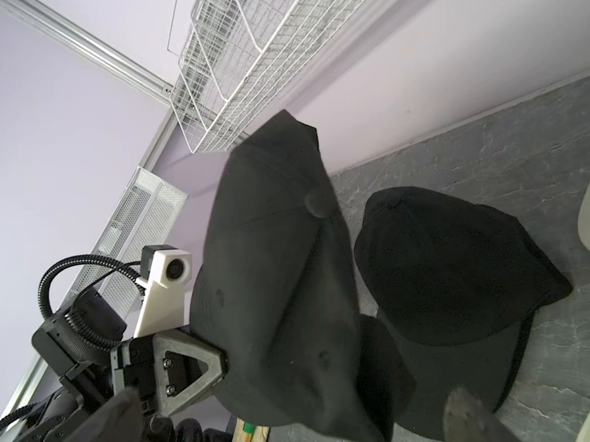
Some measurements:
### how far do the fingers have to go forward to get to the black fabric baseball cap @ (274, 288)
74 millimetres.

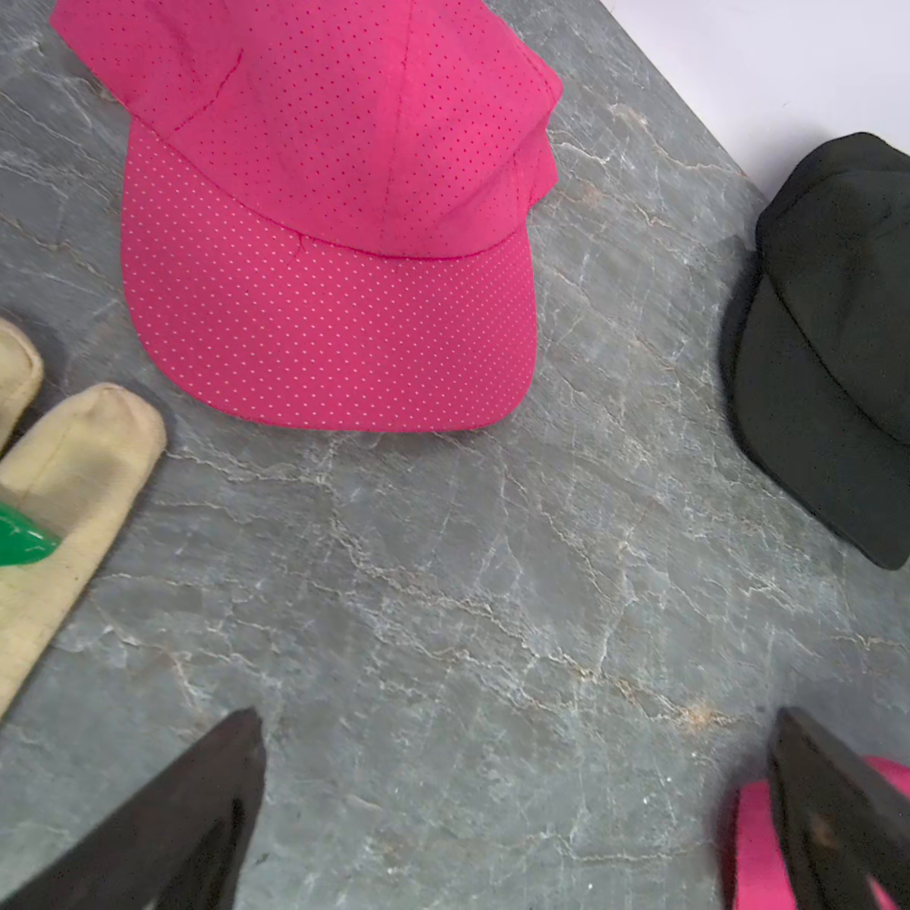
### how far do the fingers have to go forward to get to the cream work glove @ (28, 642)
46 millimetres.

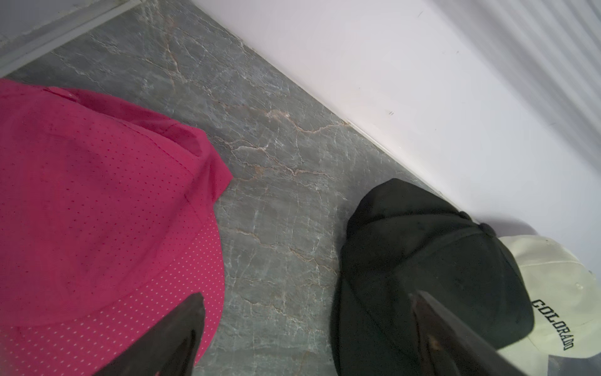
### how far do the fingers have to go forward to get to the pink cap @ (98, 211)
41 millimetres.

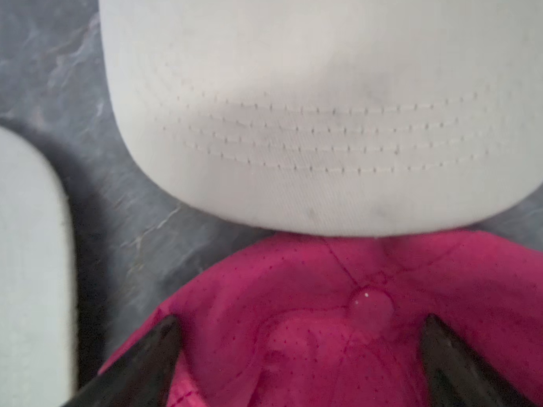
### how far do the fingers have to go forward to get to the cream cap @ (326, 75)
29 millimetres.

